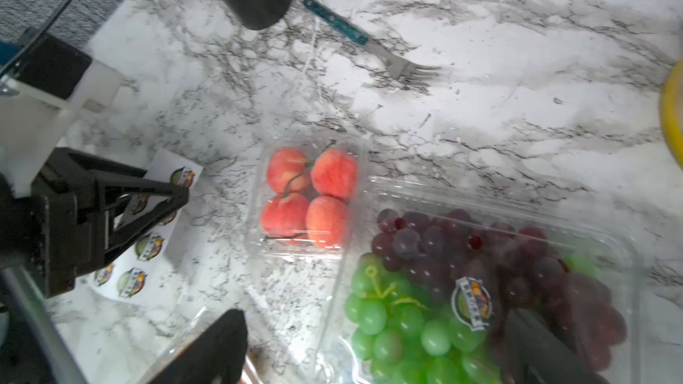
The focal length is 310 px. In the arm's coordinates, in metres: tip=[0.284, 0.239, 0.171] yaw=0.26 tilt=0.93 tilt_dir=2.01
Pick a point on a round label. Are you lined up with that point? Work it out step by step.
Round label: at (471, 302)
Where the gripper would land, going straight down: (419, 322)
Gap right in the image ≈ 0.031 m
Gap up in the image ≈ 0.009 m
Image right, in the arm's axes = (cos(yaw), sin(yaw)) = (cos(0.26), sin(0.26)) = (0.966, 0.257)
Image up, in the arm's axes = (-sin(yaw), cos(yaw)) = (-0.257, 0.966)
Move = gap right × image right + gap up × image up = 0.031 × (0.966, 0.257) + 0.009 × (-0.257, 0.966) = (0.028, 0.017) m
Target = tip + move = (0.284, 0.239) + (0.028, 0.017) = (0.312, 0.256) m
Length of the move = √(0.028² + 0.017²) = 0.033 m
Lined up (within 0.02 m)? 0.033 ≥ 0.02, so no
